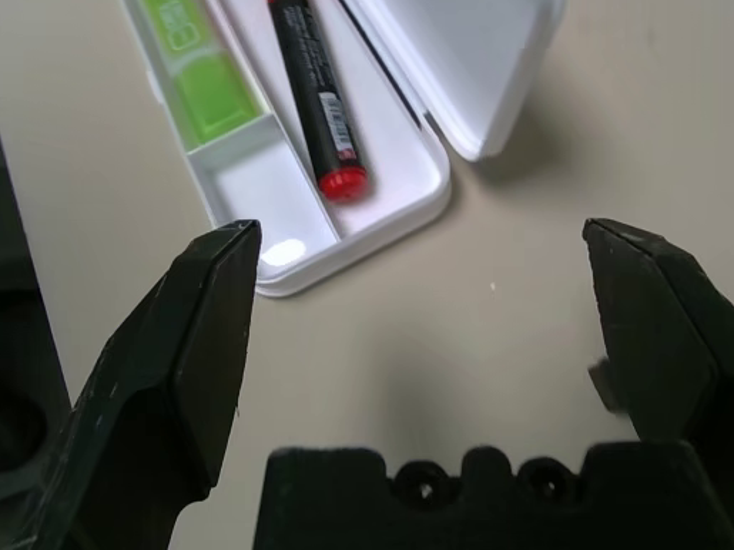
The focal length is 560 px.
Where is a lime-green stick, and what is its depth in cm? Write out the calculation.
Position in the image: (211, 87)
Edge pixels: (162, 53), (212, 29)
Apparent size = √((212 − 162)² + (53 − 29)²) = 55 px
Physical size ≈ 2.3 cm
Depth = focal length × physical size / apparent size = 560 × 2.3 / 55 = 23.4 cm
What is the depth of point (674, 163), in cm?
20.3
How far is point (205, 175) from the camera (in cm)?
21.8
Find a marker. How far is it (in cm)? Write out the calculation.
Position in the image: (341, 178)
Edge pixels: (289, 79), (331, 66)
Apparent size = √((331 − 289)² + (79 − 66)²) = 44 px
Physical size ≈ 1.7 cm
Depth = focal length × physical size / apparent size = 560 × 1.7 / 44 = 21.6 cm
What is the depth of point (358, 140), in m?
0.217
